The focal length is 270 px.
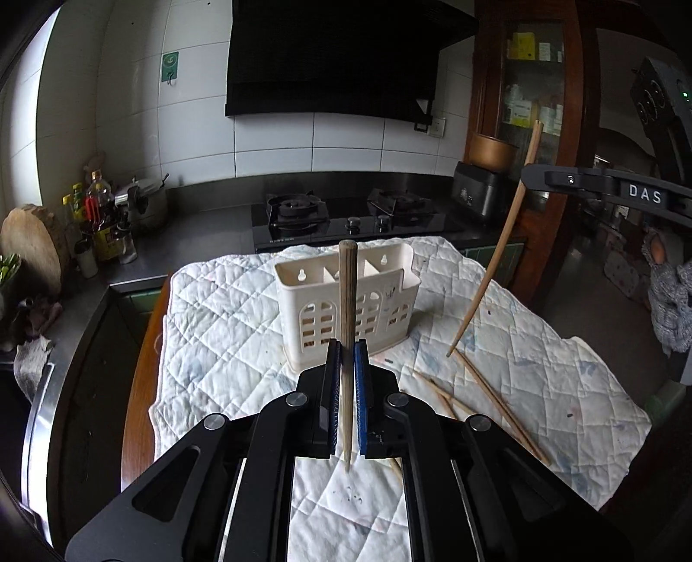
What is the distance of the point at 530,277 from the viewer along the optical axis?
3.474ft

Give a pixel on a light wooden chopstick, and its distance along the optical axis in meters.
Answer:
(347,303), 0.113 meters

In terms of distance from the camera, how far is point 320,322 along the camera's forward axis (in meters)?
0.31

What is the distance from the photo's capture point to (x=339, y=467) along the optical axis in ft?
0.78

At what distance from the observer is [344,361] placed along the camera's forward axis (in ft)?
0.40

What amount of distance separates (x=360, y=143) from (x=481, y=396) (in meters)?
1.11

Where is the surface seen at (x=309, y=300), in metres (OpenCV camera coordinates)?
(-0.044, 0.023, 0.290)

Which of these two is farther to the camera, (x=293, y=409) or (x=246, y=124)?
(x=246, y=124)

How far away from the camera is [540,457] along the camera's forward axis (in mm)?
222

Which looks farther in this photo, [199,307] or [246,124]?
[246,124]

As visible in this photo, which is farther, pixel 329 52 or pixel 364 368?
pixel 329 52

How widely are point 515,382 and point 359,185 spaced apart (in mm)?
1052

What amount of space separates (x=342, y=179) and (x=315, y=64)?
1.754 feet

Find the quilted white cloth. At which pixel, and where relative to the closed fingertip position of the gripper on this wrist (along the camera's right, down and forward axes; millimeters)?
[225,329], offset (-207, 49, 278)

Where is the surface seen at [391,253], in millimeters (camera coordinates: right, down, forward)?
(62, -38, 389)

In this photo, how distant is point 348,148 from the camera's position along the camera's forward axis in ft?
3.58

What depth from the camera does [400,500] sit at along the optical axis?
0.20 metres

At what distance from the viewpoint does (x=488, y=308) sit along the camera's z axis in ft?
1.64

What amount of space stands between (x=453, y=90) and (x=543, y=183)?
1371 mm

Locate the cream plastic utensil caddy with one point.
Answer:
[376,298]
